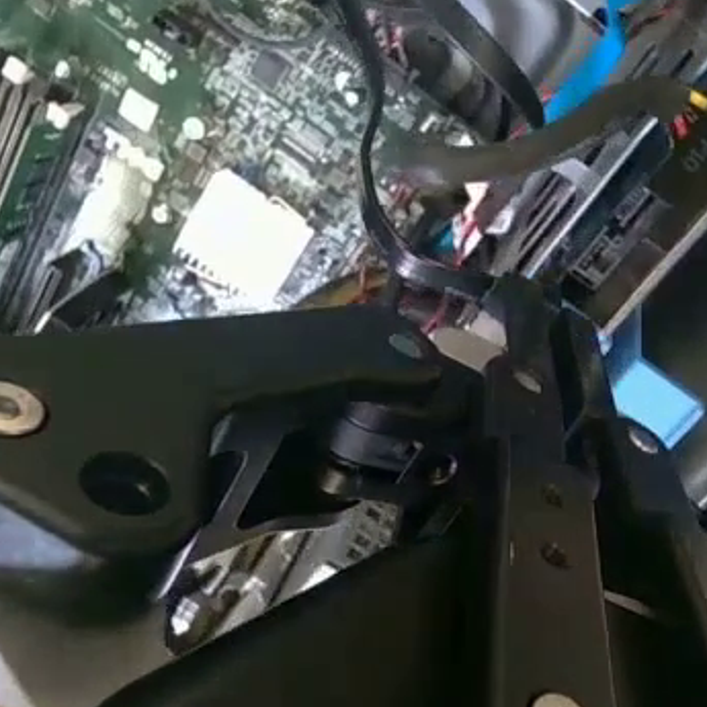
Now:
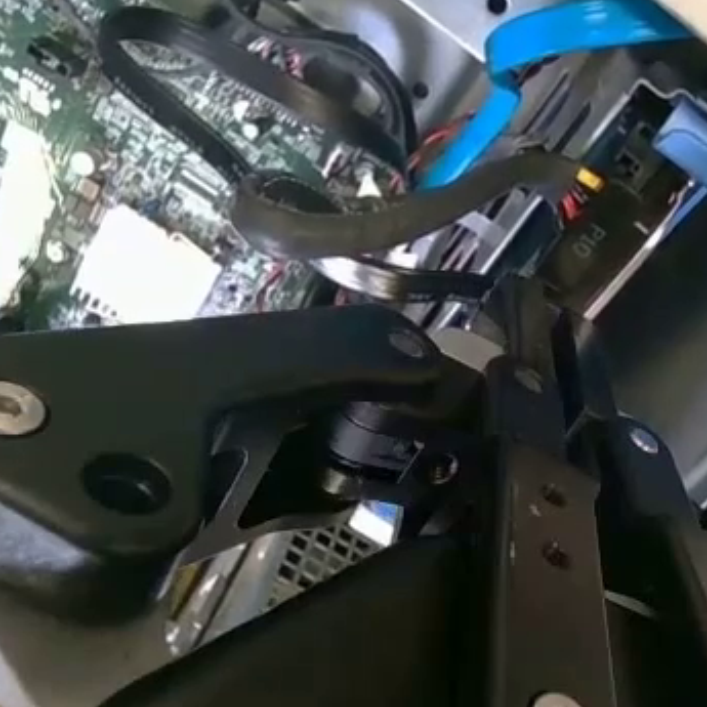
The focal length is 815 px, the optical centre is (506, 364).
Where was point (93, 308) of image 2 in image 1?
[192, 267]
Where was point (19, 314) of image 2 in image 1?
[122, 274]
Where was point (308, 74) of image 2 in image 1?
[408, 46]
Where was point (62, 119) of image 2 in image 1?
[177, 88]
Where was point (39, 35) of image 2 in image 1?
[163, 9]
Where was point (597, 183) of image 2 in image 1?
[706, 104]
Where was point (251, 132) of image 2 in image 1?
[351, 99]
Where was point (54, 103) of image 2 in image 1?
[170, 72]
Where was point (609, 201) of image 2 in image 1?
out of view
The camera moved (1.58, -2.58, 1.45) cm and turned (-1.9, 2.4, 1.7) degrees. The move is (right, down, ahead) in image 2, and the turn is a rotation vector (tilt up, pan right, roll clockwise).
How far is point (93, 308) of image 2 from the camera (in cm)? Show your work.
In image 1: (192, 267)
Lens distortion: small
Without the rotation = (192, 267) rotated by (1.9, -2.4, -1.7) degrees = (147, 248)
Shift in y = 248 - 308 = -60 px
Pixels from centre = 248 - 364 = -116 px
Depth = (focal length · move down - pixels from centre · move ahead) / shift = (815 · (-2.58) - (-116) · 1.45) / (-60) = (-2102.7 - (-168.2)) / (-60) = -1934.5 / (-60) = 32.2 cm
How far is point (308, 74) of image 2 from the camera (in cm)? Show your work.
In image 1: (408, 46)
Lens distortion: small
Without the rotation = (408, 46) rotated by (1.9, -2.4, -1.7) degrees = (362, 16)
Shift in y = 16 - 74 = -58 px
Pixels from centre = 16 - 364 = -348 px
Depth = (focal length · move down - pixels from centre · move ahead) / shift = (815 · (-2.58) - (-348) · 1.45) / (-58) = (-2102.7 - (-504.6)) / (-58) = -1598.1 / (-58) = 27.6 cm
